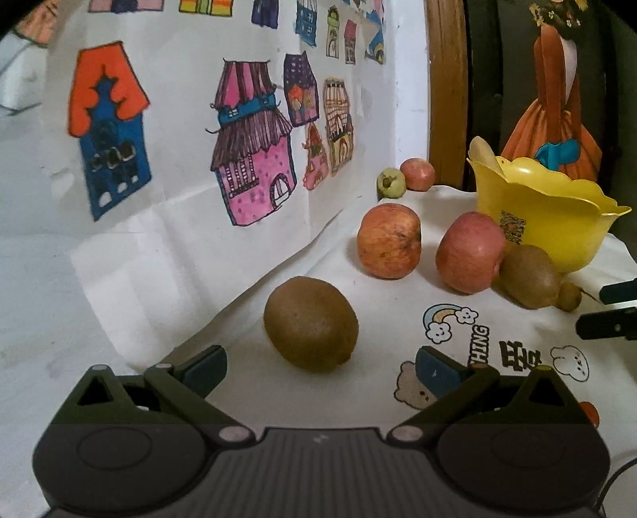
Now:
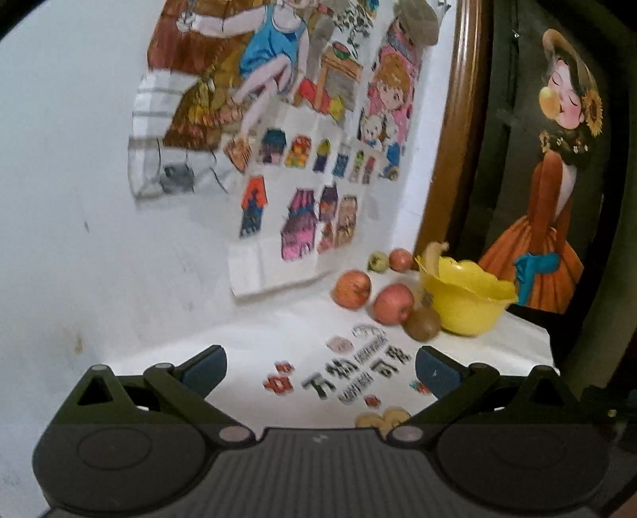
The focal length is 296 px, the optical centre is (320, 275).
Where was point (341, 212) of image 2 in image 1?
[328, 109]
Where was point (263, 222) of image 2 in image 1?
[154, 155]
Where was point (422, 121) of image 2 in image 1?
out of view
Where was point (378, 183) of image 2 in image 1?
[366, 65]
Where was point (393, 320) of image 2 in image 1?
[484, 282]
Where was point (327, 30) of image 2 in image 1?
out of view
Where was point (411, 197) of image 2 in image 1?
[407, 89]
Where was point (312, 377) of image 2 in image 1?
out of view
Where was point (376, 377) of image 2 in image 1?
hidden
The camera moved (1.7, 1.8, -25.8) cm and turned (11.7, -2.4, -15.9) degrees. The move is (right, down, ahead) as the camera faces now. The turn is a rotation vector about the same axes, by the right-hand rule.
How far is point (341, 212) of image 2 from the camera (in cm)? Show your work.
Match in image 1: (328, 109)
Lens distortion: too large to triangulate
Estimated depth ≈ 53.9 cm
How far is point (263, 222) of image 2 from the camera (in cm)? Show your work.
Match in image 1: (154, 155)
Lens distortion: too large to triangulate
Estimated depth ≈ 39.2 cm
